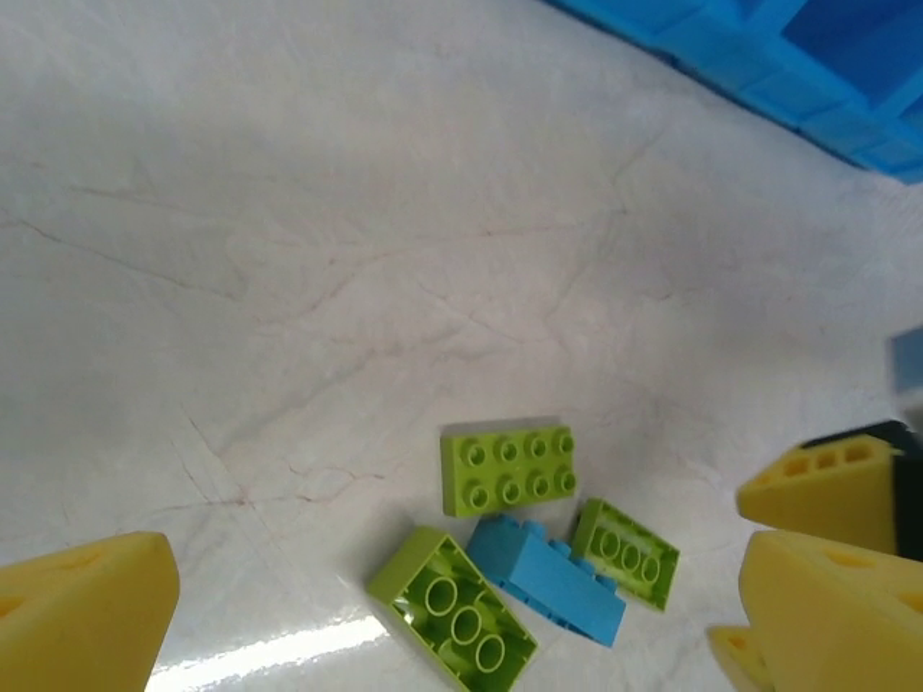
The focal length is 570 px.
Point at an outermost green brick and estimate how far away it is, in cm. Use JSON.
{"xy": [508, 469], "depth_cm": 23.2}
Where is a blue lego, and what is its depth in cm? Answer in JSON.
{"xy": [534, 568], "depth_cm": 20.7}
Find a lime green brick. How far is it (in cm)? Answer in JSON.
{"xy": [434, 594], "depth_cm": 20.2}
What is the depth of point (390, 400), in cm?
21.6
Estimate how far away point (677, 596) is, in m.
0.299
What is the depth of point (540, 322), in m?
0.262
